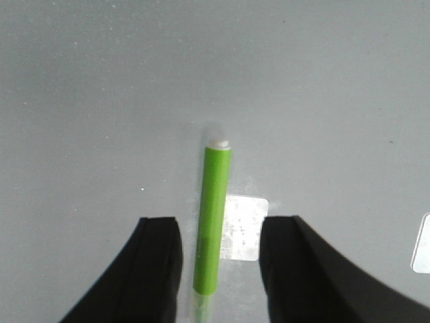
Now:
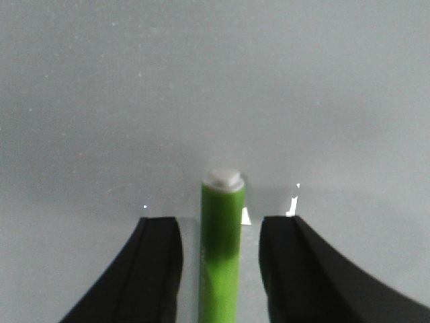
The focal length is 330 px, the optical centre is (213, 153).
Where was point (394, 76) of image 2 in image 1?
[317, 91]
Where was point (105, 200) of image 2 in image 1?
[145, 158]
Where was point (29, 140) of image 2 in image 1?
[102, 117]
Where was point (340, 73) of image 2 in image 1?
[287, 87]
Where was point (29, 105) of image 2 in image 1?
[106, 95]
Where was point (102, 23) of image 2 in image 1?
[155, 51]
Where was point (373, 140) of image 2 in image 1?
[307, 128]
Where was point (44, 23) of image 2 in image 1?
[121, 49]
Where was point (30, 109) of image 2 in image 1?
[106, 98]
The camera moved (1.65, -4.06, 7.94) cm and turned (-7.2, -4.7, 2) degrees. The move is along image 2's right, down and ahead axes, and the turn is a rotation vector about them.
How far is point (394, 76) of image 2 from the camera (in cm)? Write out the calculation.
In image 1: (317, 91)
Lens distortion: small
With the camera's turn undone = (317, 91) rotated by (7.2, 4.7, -2) degrees = (349, 40)
Shift in x = 349 - 394 = -45 px
Pixels from centre = 349 - 213 = 136 px
Depth = (focal length * move right - pixels from centre * move ahead) / shift = (330 * 1.65 - 136 * 7.94) / (-45) = (544.5 - 1079.84) / (-45) = -535.34 / (-45) = 11.9 cm
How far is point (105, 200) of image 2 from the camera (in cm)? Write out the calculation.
In image 1: (145, 158)
Lens distortion: small
With the camera's turn undone = (145, 158) rotated by (7.2, 4.7, -2) degrees = (172, 118)
Shift in y = 118 - 200 = -82 px
Pixels from centre = 118 - 153 = -35 px
Depth = (focal length * move down - pixels from centre * move ahead) / shift = (330 * (-4.06) - (-35) * 7.94) / (-82) = (-1339.8 - (-277.9)) / (-82) = -1061.9 / (-82) = 13.0 cm
